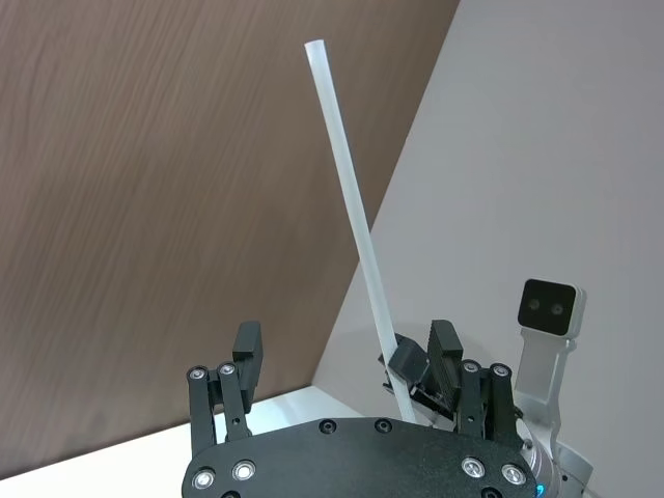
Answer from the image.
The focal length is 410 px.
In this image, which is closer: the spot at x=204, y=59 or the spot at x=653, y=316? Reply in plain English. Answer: the spot at x=204, y=59
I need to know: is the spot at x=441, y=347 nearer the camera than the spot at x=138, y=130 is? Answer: yes
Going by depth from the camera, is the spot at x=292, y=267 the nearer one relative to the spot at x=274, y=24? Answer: no
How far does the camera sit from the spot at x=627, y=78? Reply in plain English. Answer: Estimated at 67.5cm.
